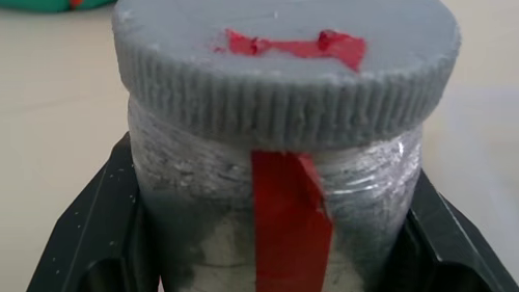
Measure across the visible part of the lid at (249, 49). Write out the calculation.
Actual size ≈ 4.7 cm
Edge pixels: (115, 43), (454, 59)
Size in pixels = sqrt((454 - 115)^2 + (59 - 43)^2) = 339 px
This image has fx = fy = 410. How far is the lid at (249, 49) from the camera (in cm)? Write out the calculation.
Distance = focal length * actual size / size in pixels = 410 * 4.7 / 339 = 5.7 cm
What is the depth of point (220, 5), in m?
0.06
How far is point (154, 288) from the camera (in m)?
0.07
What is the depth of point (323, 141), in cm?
5.2
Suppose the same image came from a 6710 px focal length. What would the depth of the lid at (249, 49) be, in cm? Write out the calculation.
Distance = focal length * actual size / size in pixels = 6710 * 4.7 / 339 = 93.0 cm
